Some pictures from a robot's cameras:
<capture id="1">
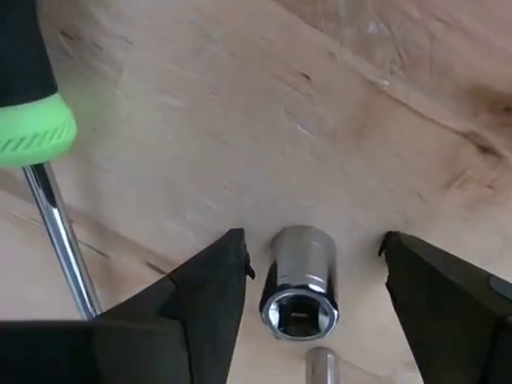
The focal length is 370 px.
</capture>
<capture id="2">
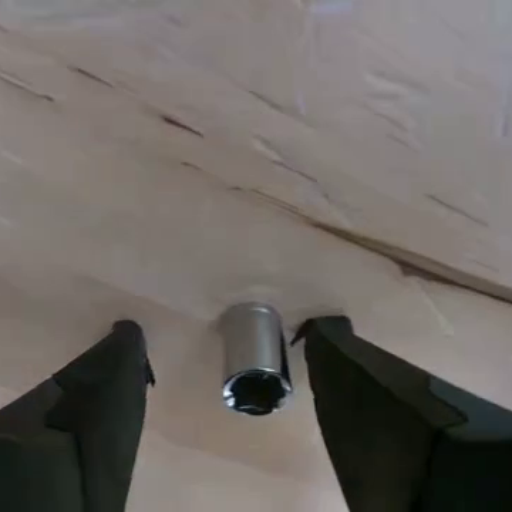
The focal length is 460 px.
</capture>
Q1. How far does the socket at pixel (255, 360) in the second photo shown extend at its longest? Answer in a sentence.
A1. Measured along its longest side, the socket at pixel (255, 360) in the second photo shown is about 24 mm.

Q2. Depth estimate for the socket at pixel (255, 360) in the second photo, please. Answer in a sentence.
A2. The camera sees the socket at pixel (255, 360) in the second photo at a depth of 89 mm.

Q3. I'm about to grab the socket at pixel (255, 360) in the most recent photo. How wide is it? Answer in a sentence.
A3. Side to side, the width of the socket at pixel (255, 360) in the most recent photo is about 13 mm.

